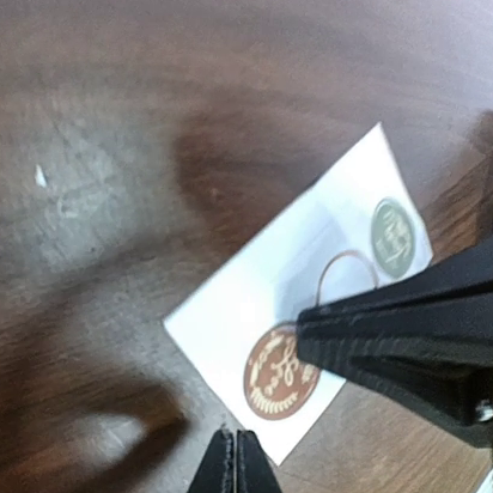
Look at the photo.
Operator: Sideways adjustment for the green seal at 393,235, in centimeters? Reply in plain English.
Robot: Measured sideways from the fingers, the position of the green seal at 393,235 is 6.4 cm right.
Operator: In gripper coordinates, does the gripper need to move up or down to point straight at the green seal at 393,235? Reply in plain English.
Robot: To aim directly at the green seal at 393,235, the end effector must shift, in its own frame, up.
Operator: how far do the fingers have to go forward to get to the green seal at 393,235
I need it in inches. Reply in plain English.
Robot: For the fingertips to be even with the green seal at 393,235, the arm must advance 3.1 in.
